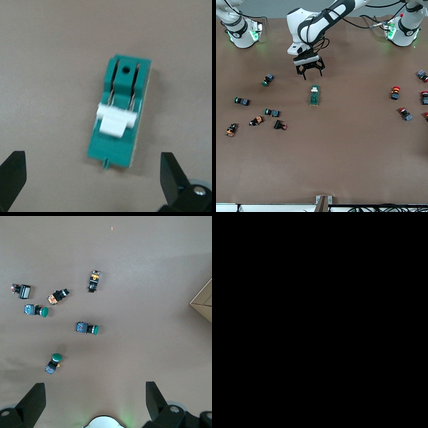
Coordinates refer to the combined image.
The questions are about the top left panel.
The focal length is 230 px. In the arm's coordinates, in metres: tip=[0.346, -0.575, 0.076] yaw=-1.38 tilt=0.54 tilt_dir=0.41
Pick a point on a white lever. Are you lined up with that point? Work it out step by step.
White lever: pixel (116, 120)
Going straight down, the gripper lands at: (109, 171)
Error right in the image ≈ 0.014 m
Error up in the image ≈ 0.041 m
Image right, in the arm's axes = (cos(yaw), sin(yaw)) = (cos(-1.38), sin(-1.38)) = (0.190, -0.982)
Image up, in the arm's axes = (-sin(yaw), cos(yaw)) = (0.982, 0.190)
Move = error right · image right + error up · image up = 0.014 · (0.190, -0.982) + 0.041 · (0.982, 0.190) = (0.043, -0.006) m
Goal = tip + move = (0.346, -0.575) + (0.043, -0.006) = (0.389, -0.581) m
Length of the move = √(0.043² + (-0.006)²) = 0.043 m
Lined up (within 0.02 m)? 0.043 ≥ 0.02, so no
